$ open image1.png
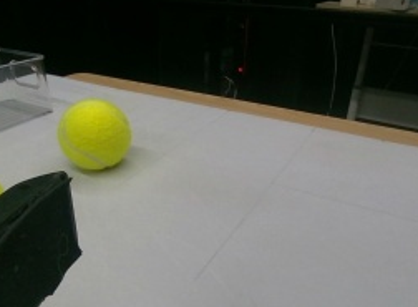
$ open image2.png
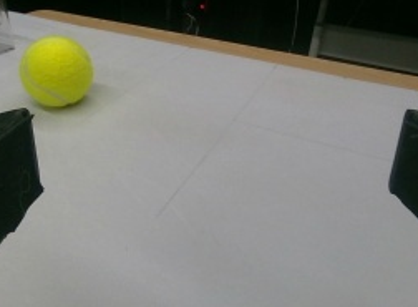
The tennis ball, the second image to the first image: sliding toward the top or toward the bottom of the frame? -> Toward the bottom
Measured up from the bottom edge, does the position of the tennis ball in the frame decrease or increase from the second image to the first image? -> Decrease
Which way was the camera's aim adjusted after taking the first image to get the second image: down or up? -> Down
